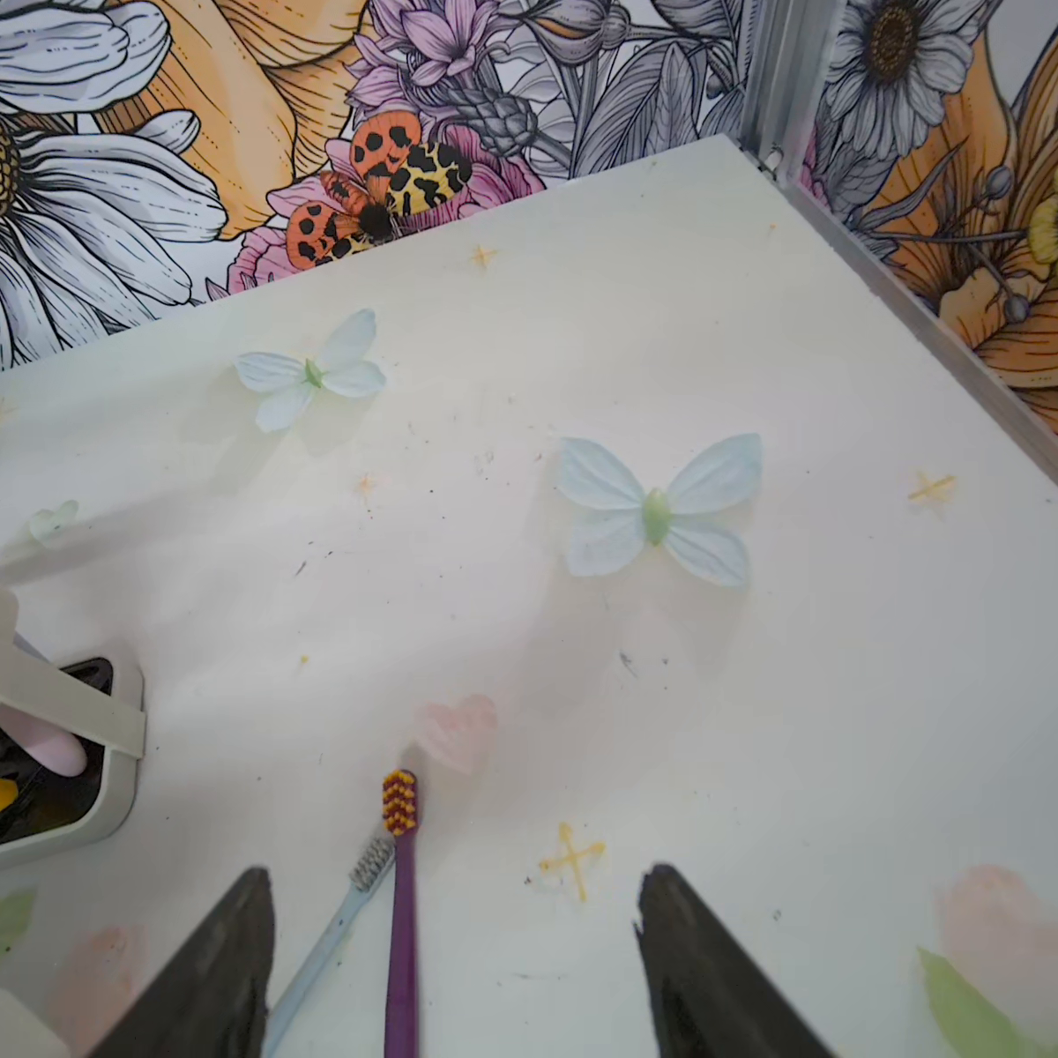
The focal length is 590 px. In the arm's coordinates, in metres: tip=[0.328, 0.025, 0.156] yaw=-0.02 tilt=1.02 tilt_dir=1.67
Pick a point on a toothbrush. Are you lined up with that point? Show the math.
Toothbrush: at (374, 865)
Where the gripper would land if lowered vertically: (539, 919)
Gap right in the picture ≈ -0.067 m
Gap up in the picture ≈ 0.019 m
Picture right, in the arm's axes = (cos(yaw), sin(yaw)) = (cos(-0.02), sin(-0.02)) = (1.000, -0.020)
Picture up, in the arm's axes = (-sin(yaw), cos(yaw)) = (0.020, 1.000)
Move = gap right × picture right + gap up × picture up = -0.067 × (1.000, -0.020) + 0.019 × (0.020, 1.000) = (-0.067, 0.020) m
Target = tip + move = (0.328, 0.025) + (-0.067, 0.020) = (0.261, 0.045) m
Length of the move = √((-0.067)² + 0.020²) = 0.070 m
Lined up (within 0.02 m)? 0.070 ≥ 0.02, so no
